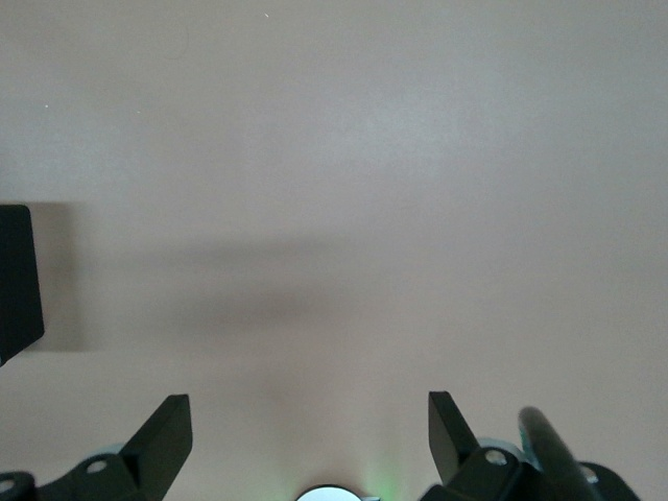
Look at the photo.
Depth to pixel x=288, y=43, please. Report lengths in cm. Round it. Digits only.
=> 59
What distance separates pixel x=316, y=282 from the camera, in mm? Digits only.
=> 659
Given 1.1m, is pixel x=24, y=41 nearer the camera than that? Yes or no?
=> Yes.
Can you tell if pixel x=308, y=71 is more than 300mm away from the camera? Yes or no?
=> Yes.
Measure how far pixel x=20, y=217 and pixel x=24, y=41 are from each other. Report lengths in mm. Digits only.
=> 262
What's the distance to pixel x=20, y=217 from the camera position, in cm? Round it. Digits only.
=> 61
